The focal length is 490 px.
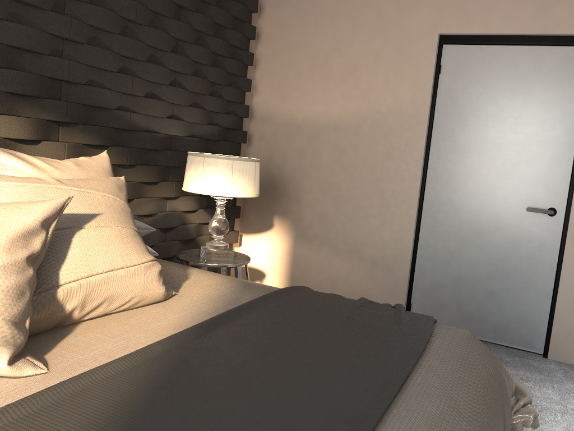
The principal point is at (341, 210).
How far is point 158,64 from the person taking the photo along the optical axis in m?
2.96

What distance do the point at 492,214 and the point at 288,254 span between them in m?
1.61

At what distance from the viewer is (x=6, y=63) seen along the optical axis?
2130 millimetres

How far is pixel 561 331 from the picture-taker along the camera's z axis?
3223 mm

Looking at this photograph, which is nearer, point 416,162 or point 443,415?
point 443,415

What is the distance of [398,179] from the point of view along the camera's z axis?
359cm

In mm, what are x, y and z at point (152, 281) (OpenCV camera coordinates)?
(-605, 226, 1577)

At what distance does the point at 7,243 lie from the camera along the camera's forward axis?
3.75ft

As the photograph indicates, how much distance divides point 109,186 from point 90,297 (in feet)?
1.45

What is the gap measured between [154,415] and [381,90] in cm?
300

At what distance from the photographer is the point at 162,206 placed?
10.4 feet

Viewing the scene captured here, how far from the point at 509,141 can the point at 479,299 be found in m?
1.12

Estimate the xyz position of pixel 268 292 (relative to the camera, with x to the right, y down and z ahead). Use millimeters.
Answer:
(-289, 324, 1946)

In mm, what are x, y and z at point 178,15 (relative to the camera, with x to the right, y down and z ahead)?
(-1012, -1214, 3072)

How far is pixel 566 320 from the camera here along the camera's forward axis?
3207 mm

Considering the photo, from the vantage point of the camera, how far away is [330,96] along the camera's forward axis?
3.76 m

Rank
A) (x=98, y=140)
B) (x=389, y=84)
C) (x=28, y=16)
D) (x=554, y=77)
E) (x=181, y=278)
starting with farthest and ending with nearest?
(x=389, y=84) → (x=554, y=77) → (x=98, y=140) → (x=28, y=16) → (x=181, y=278)

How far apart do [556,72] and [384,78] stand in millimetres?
1148

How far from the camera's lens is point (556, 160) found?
3225 millimetres

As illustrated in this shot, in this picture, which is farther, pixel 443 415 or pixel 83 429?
pixel 443 415

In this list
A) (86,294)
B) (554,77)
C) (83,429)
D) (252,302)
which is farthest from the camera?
(554,77)

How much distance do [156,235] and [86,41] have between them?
1.20 m
